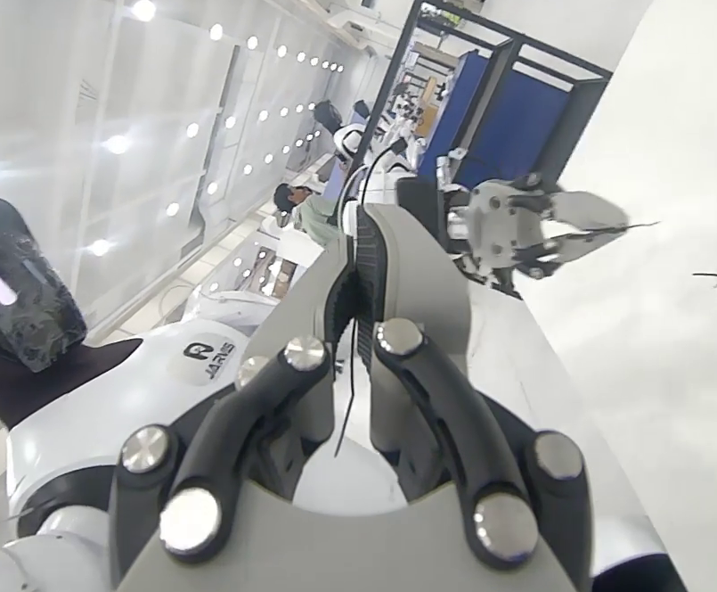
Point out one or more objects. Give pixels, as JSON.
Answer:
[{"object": "thin black strand", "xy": [348, 410]}]

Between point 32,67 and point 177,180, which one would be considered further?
point 177,180

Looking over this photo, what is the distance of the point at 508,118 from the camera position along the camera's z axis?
1602mm

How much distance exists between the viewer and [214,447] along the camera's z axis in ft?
0.233

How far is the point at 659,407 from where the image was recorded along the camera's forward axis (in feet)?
1.504

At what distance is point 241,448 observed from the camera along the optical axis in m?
0.072

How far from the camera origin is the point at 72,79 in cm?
354.3

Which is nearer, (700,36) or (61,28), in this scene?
(700,36)

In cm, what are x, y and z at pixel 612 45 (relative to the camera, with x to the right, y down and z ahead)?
(134.0, -129.8, 211.7)

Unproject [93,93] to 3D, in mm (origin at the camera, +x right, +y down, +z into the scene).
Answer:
(-2641, -1996, 3816)

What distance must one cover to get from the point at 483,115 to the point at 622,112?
2.281 feet

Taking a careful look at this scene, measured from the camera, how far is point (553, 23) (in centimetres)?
307.2

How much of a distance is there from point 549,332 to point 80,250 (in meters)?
5.202

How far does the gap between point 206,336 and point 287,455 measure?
0.499 metres

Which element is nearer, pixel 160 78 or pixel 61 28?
pixel 61 28

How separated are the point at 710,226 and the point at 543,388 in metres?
1.488

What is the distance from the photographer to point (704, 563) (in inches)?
14.20

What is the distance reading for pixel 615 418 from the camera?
513 millimetres
